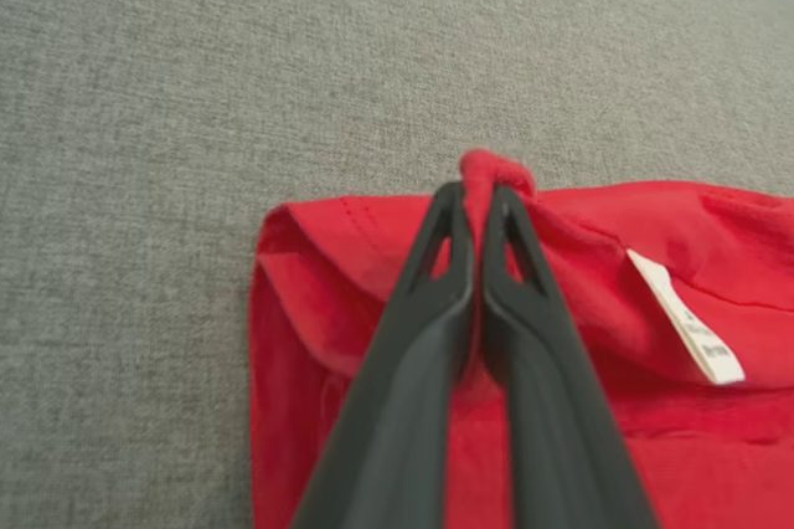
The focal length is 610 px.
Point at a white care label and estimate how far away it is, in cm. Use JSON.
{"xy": [713, 355], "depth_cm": 15.4}
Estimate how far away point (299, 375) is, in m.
0.123
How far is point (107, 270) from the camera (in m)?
0.121
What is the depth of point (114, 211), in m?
0.128
